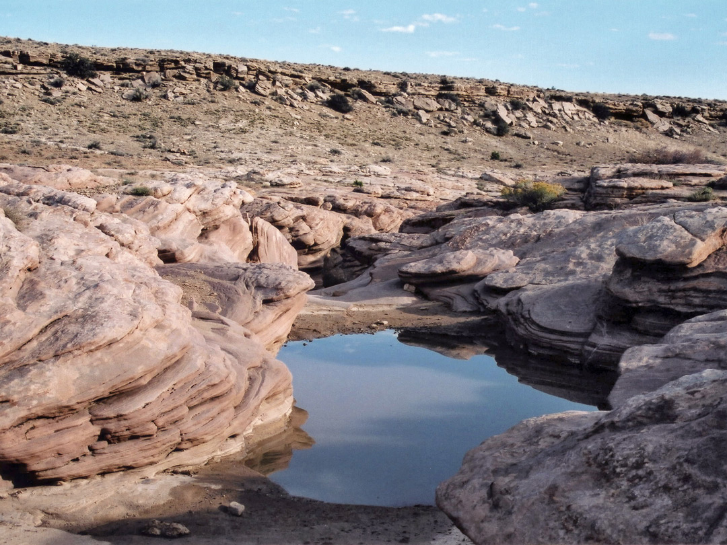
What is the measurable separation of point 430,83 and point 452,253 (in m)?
44.9

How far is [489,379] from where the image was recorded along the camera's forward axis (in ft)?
38.0

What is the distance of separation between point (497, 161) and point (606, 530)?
137 feet

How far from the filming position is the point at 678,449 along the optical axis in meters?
4.30

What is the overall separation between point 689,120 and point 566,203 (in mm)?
42047

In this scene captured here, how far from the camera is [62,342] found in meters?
6.84

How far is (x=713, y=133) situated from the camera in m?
56.2

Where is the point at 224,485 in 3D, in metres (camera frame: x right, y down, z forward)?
(-1.49, 2.29, 7.29)

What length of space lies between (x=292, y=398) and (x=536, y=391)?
13.1 ft

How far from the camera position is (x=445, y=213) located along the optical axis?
22984 millimetres

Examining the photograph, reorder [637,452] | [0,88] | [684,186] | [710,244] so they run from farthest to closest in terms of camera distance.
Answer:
1. [0,88]
2. [684,186]
3. [710,244]
4. [637,452]

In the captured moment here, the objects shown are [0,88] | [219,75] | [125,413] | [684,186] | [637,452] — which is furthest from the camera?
[219,75]

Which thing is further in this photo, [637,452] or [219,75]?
[219,75]

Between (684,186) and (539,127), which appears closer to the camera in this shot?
(684,186)

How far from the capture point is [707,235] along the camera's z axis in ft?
37.4

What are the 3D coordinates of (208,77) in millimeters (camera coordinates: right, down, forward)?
(-11290, -14229, 49406)

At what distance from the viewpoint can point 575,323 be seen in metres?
12.4

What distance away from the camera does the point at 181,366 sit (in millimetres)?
7738

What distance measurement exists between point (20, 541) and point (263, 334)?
5949 mm

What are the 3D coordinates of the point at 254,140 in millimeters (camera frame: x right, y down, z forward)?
(-6414, -7756, 39812)

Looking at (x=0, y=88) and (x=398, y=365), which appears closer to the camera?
(x=398, y=365)

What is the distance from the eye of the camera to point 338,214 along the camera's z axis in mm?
23844

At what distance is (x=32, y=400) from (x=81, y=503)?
1096 mm
